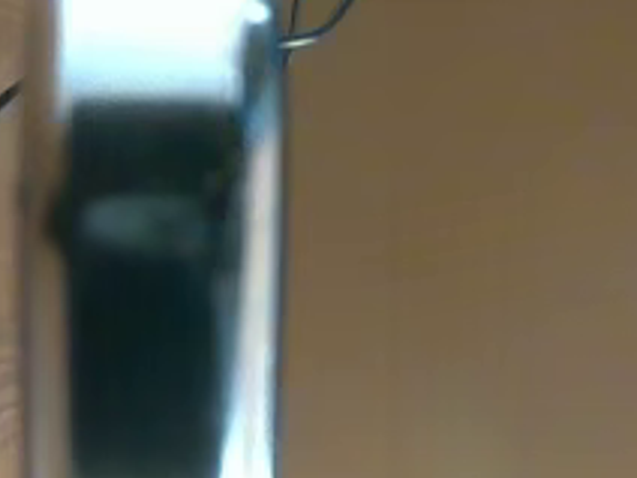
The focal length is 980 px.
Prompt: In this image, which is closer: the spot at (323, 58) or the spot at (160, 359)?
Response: spot at (160, 359)

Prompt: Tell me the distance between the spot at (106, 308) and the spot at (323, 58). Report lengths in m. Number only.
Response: 0.925

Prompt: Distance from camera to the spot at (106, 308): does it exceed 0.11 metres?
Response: Nope

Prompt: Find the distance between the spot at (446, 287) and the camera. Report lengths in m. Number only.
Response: 0.956

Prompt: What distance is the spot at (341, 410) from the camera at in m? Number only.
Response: 0.970

